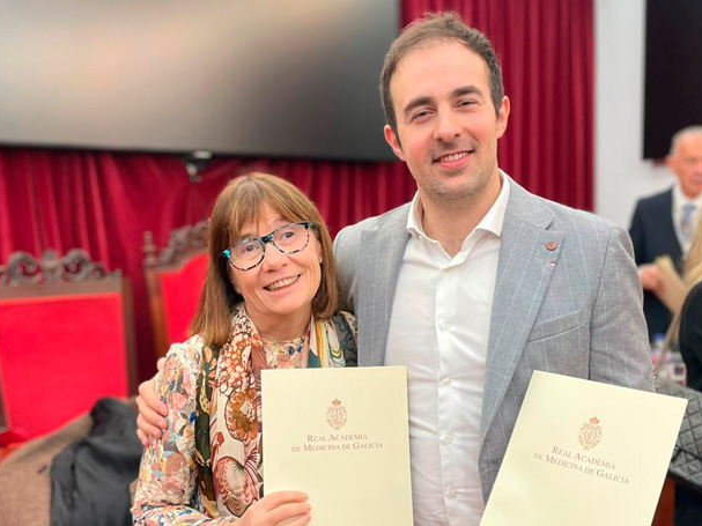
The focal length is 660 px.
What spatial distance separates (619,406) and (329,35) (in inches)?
131

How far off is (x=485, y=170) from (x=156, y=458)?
840 mm

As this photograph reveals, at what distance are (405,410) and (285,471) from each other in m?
0.24

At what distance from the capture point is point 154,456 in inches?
49.8

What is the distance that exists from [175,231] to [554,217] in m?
2.38

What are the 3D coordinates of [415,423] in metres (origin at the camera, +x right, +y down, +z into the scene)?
(0.13, 0.32, 1.33)

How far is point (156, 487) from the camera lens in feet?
4.08

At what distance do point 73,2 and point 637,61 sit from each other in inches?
152

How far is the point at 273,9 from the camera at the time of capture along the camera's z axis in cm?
374

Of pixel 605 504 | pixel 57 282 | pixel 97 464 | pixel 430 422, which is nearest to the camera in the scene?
pixel 605 504

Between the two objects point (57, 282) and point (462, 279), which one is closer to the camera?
point (462, 279)

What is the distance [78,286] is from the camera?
2.92 meters

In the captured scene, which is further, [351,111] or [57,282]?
[351,111]

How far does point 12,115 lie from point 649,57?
13.4 feet

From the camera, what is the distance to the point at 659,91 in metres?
4.60

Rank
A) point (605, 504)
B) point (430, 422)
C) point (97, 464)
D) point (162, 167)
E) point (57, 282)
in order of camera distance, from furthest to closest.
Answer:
point (162, 167), point (57, 282), point (97, 464), point (430, 422), point (605, 504)

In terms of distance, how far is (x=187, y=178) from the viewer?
3.67 m

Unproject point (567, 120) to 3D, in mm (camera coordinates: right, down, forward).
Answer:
(1688, -1110, 5111)

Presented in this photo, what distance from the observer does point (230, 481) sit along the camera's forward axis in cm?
125

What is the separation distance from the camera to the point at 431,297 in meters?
1.37

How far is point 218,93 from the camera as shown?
3559 mm

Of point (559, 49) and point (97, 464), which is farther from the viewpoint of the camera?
point (559, 49)

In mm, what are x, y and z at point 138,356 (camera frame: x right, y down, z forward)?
(-1104, 487, 3483)
